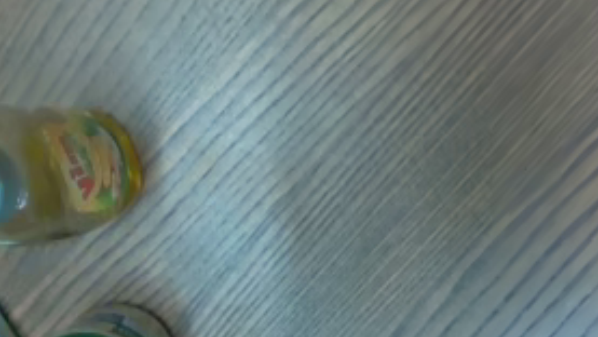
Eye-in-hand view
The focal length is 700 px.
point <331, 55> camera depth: 15.0 in
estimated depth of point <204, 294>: 15.4 in
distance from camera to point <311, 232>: 15.3 in
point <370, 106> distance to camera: 15.1 in
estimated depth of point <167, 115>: 15.2 in
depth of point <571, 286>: 15.1 in
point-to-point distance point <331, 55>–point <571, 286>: 6.9 in
